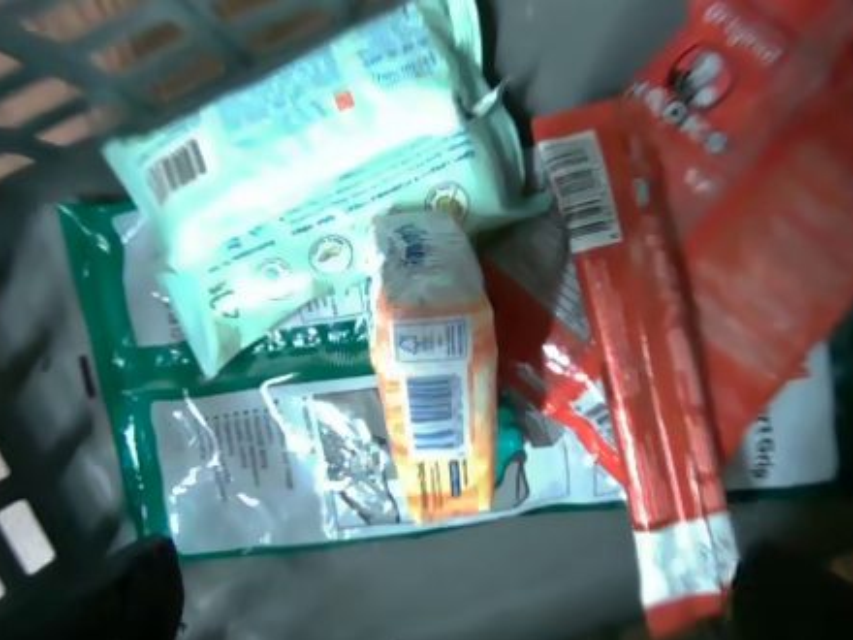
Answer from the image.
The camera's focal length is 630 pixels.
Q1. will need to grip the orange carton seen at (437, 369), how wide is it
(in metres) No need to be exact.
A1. Around 0.03 m across.

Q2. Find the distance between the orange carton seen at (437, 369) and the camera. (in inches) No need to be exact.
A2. 6 in.

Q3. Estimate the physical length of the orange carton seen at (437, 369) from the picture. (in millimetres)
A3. I'd say 87 mm.

